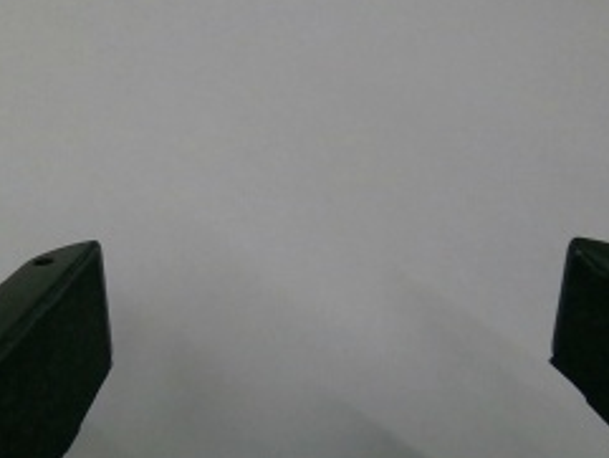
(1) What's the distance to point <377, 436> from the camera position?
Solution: 127 millimeters.
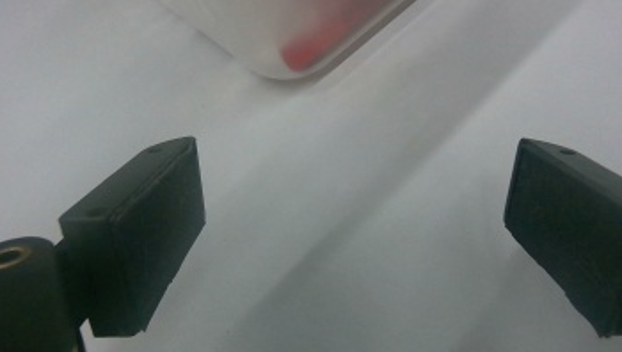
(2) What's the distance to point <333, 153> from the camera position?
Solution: 140 millimeters.
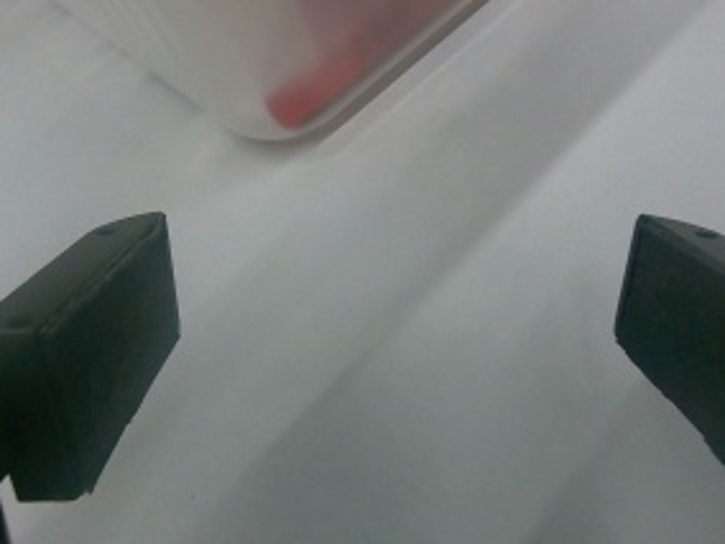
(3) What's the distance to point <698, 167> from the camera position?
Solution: 134 millimeters.
